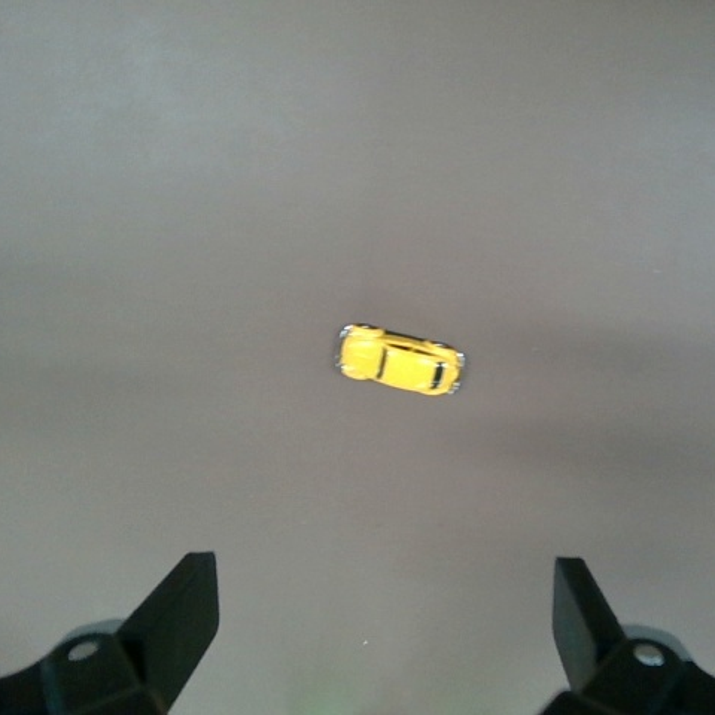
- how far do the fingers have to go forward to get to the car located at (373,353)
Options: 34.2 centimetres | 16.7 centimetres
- 34.2 centimetres
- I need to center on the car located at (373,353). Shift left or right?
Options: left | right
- left
